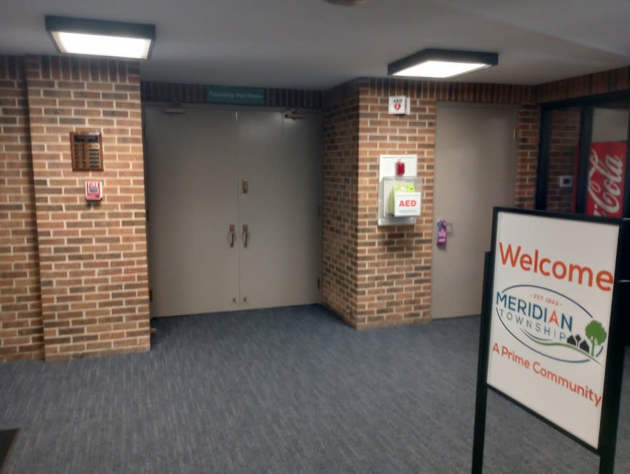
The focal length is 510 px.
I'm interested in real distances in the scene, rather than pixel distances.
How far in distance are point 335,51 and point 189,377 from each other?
9.42 ft

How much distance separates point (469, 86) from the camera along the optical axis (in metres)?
5.48

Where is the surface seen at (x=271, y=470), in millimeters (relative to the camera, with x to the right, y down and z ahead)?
(-251, 1338, 2926)

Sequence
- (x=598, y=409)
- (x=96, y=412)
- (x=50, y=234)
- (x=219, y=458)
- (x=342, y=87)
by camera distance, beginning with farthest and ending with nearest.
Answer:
1. (x=342, y=87)
2. (x=50, y=234)
3. (x=96, y=412)
4. (x=219, y=458)
5. (x=598, y=409)

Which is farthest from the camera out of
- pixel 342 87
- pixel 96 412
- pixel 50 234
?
pixel 342 87

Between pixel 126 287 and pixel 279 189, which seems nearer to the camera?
pixel 126 287

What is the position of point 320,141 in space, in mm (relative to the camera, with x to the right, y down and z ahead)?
(64, -1167, 6203)

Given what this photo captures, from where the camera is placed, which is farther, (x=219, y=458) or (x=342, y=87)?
(x=342, y=87)

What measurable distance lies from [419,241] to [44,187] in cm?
366

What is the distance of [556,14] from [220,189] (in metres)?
3.93

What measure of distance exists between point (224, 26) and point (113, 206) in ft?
6.62

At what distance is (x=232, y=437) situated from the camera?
129 inches

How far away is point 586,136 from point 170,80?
4.45m

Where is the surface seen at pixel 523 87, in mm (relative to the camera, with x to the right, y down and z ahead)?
(2313, -1656, 5660)

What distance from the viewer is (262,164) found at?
238 inches

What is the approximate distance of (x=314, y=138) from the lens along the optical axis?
6.19 m

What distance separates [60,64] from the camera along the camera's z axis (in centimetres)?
426

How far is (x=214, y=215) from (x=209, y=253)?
0.45 meters

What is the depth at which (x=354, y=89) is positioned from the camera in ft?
17.2

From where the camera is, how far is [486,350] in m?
2.26

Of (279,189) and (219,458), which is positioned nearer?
(219,458)

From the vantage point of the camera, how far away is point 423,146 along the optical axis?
541 cm

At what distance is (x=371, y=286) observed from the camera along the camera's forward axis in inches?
213
